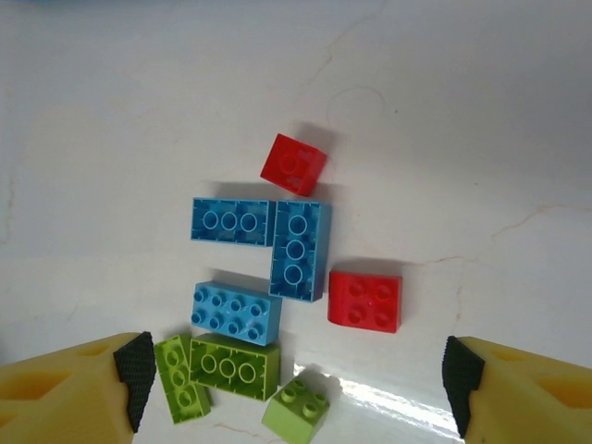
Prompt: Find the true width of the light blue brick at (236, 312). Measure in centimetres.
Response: 3.4 cm.

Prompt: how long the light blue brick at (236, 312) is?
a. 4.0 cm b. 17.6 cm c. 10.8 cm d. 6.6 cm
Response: d

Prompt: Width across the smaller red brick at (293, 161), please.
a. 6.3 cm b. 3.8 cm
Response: b

